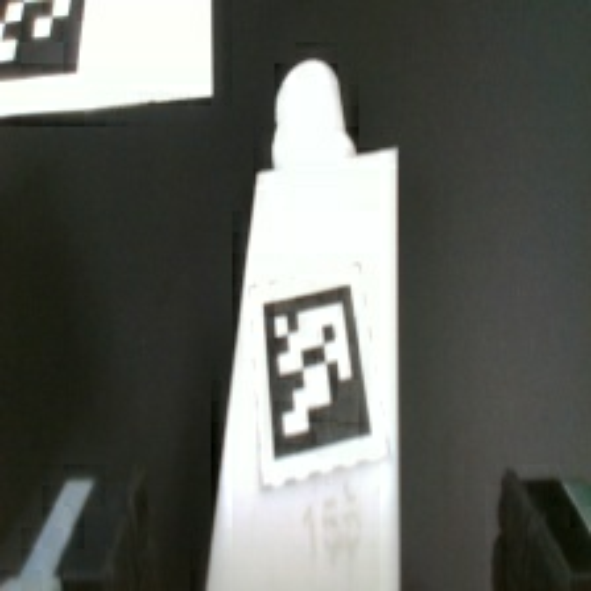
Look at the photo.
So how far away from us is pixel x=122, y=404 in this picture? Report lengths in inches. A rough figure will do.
Its depth is about 5in.
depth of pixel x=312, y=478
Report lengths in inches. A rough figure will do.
3in.
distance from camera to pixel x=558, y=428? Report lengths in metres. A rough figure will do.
0.12m from the camera.
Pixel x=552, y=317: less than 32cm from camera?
yes
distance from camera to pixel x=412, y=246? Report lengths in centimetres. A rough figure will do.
It's roughly 14cm from the lens.
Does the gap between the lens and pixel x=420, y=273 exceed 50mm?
yes
